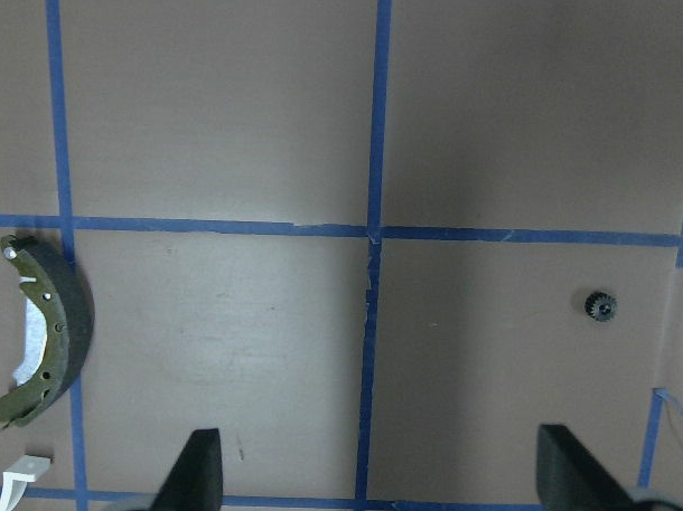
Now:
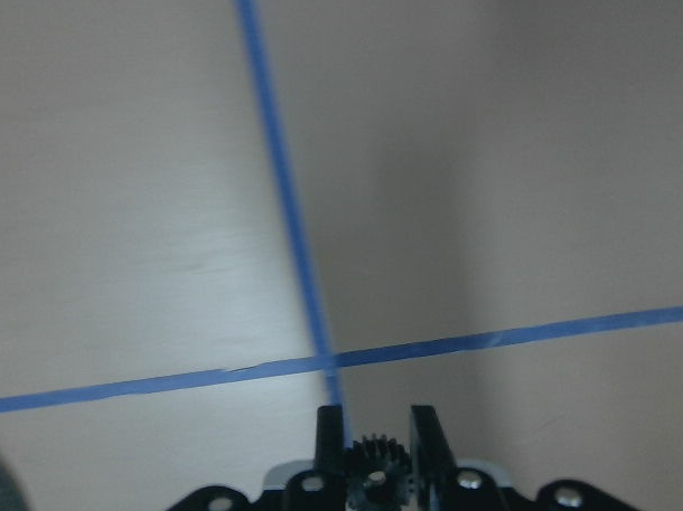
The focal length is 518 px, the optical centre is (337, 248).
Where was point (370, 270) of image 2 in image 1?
[424, 161]
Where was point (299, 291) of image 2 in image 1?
[366, 169]
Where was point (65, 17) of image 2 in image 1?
out of view
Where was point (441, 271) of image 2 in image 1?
[478, 172]
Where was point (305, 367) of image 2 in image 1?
[357, 233]
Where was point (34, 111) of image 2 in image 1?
out of view
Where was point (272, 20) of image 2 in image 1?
out of view
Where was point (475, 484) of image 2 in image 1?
on the gripper
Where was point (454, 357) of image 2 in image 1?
[474, 244]
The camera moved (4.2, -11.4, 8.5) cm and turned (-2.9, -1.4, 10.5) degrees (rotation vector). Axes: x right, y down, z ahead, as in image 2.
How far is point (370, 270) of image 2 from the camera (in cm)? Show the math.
Same point in image 1: (424, 161)
Lens distortion: small
With the camera's turn undone = (424, 161) rotated by (2.9, 1.4, -10.5) degrees = (418, 118)
Disparity in y = 118 - 270 = -152 px
Pixels from centre = 118 - 248 = -130 px
Depth = (focal length × move down - pixels from centre × move ahead) / disparity = (518 × (-11.4) - (-130) × 8.5) / (-152) = (-5905.2 - (-1105)) / (-152) = -4800.2 / (-152) = 31.6 cm
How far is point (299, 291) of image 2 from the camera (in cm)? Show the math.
Same point in image 1: (366, 169)
Lens distortion: small
With the camera's turn undone = (366, 169) rotated by (2.9, 1.4, -10.5) degrees = (362, 137)
Disparity in y = 137 - 291 = -154 px
Pixels from centre = 137 - 248 = -111 px
Depth = (focal length × move down - pixels from centre × move ahead) / disparity = (518 × (-11.4) - (-111) × 8.5) / (-154) = (-5905.2 - (-943.5)) / (-154) = -4961.7 / (-154) = 32.2 cm
